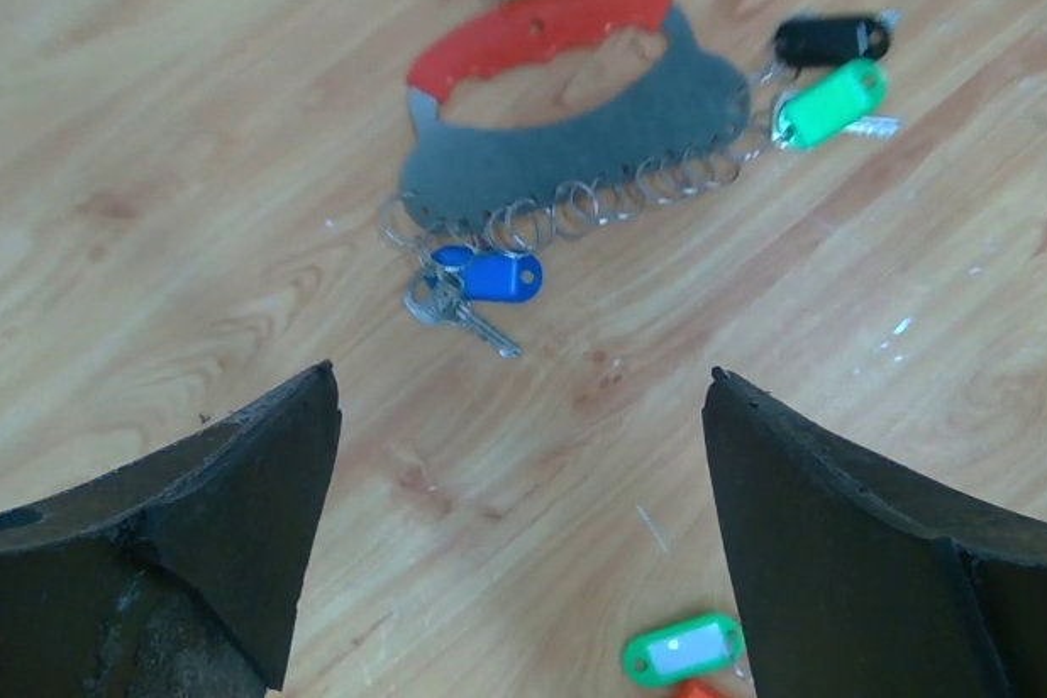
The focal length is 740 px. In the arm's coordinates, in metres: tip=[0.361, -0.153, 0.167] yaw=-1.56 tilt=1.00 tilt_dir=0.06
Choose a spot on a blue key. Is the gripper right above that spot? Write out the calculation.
Blue key: at (488, 278)
Where the gripper would land: (549, 380)
Gap right in the picture ≈ -0.026 m
Gap up in the picture ≈ 0.041 m
Picture right, in the arm's axes = (cos(yaw), sin(yaw)) = (cos(-1.56), sin(-1.56)) = (0.011, -1.000)
Picture up, in the arm's axes = (-sin(yaw), cos(yaw)) = (1.000, 0.011)
Move = gap right × picture right + gap up × picture up = -0.026 × (0.011, -1.000) + 0.041 × (1.000, 0.011) = (0.041, 0.026) m
Target = tip + move = (0.361, -0.153) + (0.041, 0.026) = (0.402, -0.127) m
Distance to move = √(0.041² + 0.026²) = 0.049 m
Lined up (within 0.02 m)? 0.049 ≥ 0.02, so no
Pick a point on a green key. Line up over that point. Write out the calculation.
Green key: at (830, 105)
Where the gripper would land: (549, 380)
Gap right in the picture ≈ 0.116 m
Gap up in the picture ≈ 0.114 m
Picture right, in the arm's axes = (cos(yaw), sin(yaw)) = (cos(-1.56), sin(-1.56)) = (0.011, -1.000)
Picture up, in the arm's axes = (-sin(yaw), cos(yaw)) = (1.000, 0.011)
Move = gap right × picture right + gap up × picture up = 0.116 × (0.011, -1.000) + 0.114 × (1.000, 0.011) = (0.115, -0.115) m
Target = tip + move = (0.361, -0.153) + (0.115, -0.115) = (0.476, -0.268) m
Distance to move = √(0.115² + (-0.115)²) = 0.163 m
Lined up before moving (within 0.02 m)? 0.163 ≥ 0.02, so no
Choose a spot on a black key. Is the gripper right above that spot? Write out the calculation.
Black key: at (830, 41)
Where the gripper would land: (549, 380)
Gap right in the picture ≈ 0.118 m
Gap up in the picture ≈ 0.142 m
Picture right, in the arm's axes = (cos(yaw), sin(yaw)) = (cos(-1.56), sin(-1.56)) = (0.011, -1.000)
Picture up, in the arm's axes = (-sin(yaw), cos(yaw)) = (1.000, 0.011)
Move = gap right × picture right + gap up × picture up = 0.118 × (0.011, -1.000) + 0.142 × (1.000, 0.011) = (0.143, -0.116) m
Target = tip + move = (0.361, -0.153) + (0.143, -0.116) = (0.504, -0.269) m
Distance to move = √(0.143² + (-0.116)²) = 0.184 m
Lined up (within 0.02 m)? 0.184 ≥ 0.02, so no
